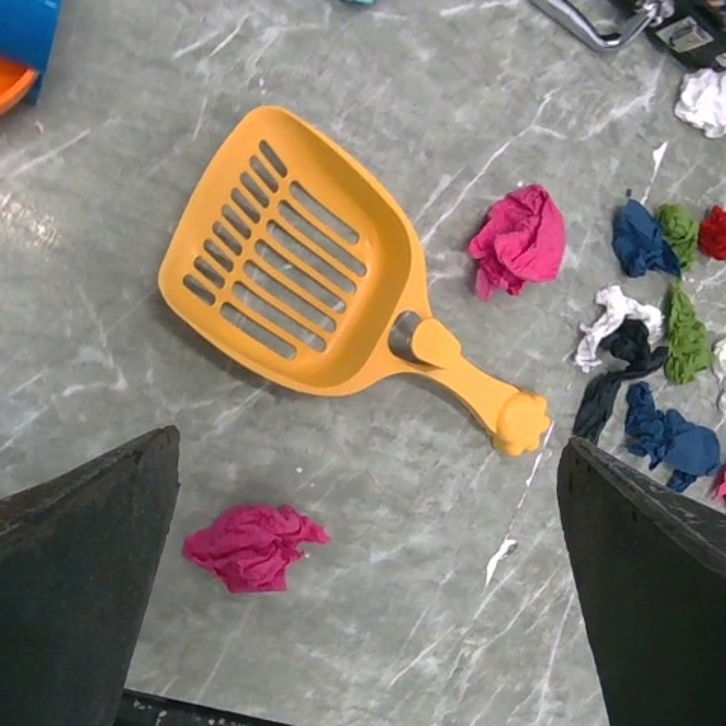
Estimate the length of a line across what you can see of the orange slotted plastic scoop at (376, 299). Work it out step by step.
Physical size ≈ 9.0 cm
Edge pixels: (307, 392), (420, 242)
Size in pixels = √((420 − 307)² + (392 − 242)²) = 188 px
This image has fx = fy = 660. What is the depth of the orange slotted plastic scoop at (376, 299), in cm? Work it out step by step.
Depth = focal length × physical size ÷ size in pixels = 660 × 9.0 ÷ 188 = 31.6 cm
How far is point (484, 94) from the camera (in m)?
0.366
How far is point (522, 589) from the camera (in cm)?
41.2
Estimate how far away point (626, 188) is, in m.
0.439
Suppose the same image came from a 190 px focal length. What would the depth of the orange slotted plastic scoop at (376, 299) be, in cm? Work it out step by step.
Depth = focal length × physical size ÷ size in pixels = 190 × 9.0 ÷ 188 = 9.1 cm
